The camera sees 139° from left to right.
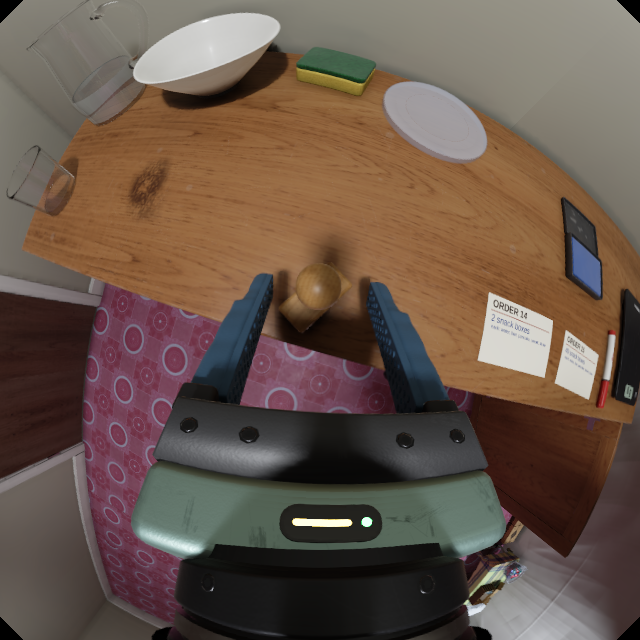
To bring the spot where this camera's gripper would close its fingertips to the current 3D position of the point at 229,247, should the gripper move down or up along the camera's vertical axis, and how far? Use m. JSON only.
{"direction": "up", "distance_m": 0.050}

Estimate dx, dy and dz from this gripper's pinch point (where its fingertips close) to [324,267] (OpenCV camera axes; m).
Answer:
(0.002, -0.014, 0.001)

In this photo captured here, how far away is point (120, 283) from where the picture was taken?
0.23m

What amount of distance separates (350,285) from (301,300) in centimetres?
6.7

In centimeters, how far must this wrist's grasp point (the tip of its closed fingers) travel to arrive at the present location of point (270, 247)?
9.9

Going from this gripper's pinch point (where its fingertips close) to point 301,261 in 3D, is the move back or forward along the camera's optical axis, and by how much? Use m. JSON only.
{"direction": "forward", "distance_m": 0.073}

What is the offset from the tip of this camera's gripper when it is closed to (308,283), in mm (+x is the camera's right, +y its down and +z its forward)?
(-8, -3, -3)

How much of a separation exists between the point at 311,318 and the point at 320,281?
64 millimetres

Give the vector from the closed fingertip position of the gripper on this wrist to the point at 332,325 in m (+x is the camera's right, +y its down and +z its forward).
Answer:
(0.011, 0.025, 0.071)

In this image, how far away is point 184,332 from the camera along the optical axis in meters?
1.01

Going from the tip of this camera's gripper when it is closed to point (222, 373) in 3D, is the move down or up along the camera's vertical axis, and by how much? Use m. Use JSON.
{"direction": "down", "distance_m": 0.038}

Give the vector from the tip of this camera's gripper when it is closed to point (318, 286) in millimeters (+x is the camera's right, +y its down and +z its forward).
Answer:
(-2, -1, -5)

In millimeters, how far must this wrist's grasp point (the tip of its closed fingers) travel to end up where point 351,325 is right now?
81

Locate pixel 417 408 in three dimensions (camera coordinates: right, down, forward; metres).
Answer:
(0.032, 0.029, 0.080)

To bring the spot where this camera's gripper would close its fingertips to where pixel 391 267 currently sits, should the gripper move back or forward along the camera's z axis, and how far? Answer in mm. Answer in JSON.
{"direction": "forward", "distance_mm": 77}

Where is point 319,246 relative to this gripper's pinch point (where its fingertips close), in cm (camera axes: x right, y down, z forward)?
(-0.1, -5.0, 7.4)

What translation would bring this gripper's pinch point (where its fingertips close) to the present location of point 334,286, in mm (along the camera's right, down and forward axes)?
(9, -2, -1)

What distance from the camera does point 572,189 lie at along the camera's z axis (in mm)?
273

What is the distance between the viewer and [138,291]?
0.23 m
